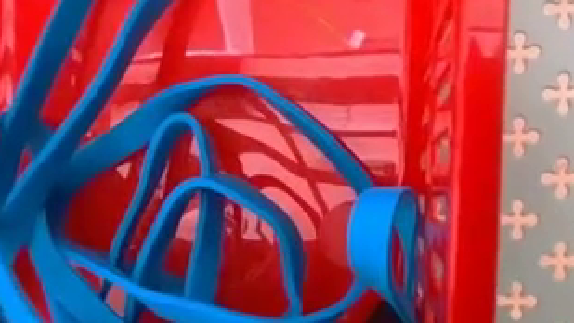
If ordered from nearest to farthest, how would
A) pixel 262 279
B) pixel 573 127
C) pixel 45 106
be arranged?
1. pixel 573 127
2. pixel 262 279
3. pixel 45 106

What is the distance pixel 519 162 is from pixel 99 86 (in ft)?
0.301

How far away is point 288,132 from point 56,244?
6.3cm

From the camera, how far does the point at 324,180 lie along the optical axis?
128 millimetres

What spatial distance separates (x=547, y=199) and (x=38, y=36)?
0.122 metres

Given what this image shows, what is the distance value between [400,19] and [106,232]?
8.2 cm

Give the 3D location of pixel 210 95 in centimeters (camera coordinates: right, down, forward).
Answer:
(-1.6, -1.4, 13.6)

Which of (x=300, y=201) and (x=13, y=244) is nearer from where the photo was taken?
(x=300, y=201)

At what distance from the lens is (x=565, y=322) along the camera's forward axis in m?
0.109

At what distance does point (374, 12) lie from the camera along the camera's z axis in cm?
12.5

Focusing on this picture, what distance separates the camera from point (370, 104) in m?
0.125

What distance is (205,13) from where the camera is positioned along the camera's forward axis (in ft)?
0.451

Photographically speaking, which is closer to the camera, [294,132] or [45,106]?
[294,132]

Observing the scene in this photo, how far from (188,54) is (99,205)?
0.134 feet

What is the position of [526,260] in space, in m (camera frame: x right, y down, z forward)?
(0.047, 0.019, 0.112)

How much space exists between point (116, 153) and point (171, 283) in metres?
0.032

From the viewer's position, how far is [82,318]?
14.2 centimetres

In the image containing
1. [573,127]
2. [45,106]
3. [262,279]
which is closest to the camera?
[573,127]

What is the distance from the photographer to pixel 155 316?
0.141 metres

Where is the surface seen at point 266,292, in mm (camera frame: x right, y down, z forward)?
(-4, 29, 131)

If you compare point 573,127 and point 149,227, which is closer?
point 573,127

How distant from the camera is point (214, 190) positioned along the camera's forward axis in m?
0.132

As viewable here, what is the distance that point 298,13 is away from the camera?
0.131 metres
